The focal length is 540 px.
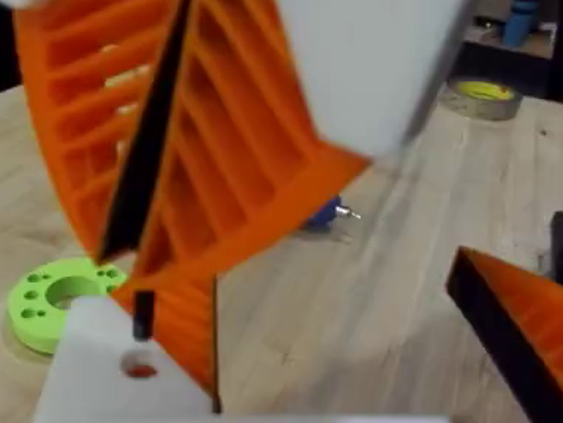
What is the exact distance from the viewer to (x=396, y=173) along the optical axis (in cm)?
63.6

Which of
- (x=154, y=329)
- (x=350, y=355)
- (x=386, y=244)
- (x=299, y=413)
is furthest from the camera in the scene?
(x=386, y=244)

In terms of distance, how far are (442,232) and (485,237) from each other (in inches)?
1.56

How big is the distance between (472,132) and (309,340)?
0.482 metres

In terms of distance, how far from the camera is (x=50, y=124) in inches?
4.91

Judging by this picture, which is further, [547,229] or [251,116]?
[547,229]

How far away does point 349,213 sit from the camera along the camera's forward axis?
1.804 ft

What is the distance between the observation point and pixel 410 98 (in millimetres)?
92

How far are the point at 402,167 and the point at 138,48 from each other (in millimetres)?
564

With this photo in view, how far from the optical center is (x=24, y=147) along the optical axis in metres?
0.590

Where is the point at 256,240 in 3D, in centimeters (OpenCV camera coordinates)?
(-0.6, 0.6, 11.7)

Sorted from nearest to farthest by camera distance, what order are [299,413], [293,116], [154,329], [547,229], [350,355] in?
[293,116] → [154,329] → [299,413] → [350,355] → [547,229]

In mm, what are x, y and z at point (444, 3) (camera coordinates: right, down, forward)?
(24, -32, 87)

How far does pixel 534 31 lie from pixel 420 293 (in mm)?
2045

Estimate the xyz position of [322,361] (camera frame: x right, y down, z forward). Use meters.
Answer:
(0.028, 0.105, 0.380)

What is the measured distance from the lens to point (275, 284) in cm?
44.2

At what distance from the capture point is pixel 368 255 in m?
0.496

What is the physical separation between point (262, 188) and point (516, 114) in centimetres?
81.3

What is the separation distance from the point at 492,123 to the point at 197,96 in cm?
76.0

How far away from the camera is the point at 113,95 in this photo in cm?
12.0

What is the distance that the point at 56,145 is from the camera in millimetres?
127

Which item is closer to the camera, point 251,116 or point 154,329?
point 251,116

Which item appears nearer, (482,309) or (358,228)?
(482,309)
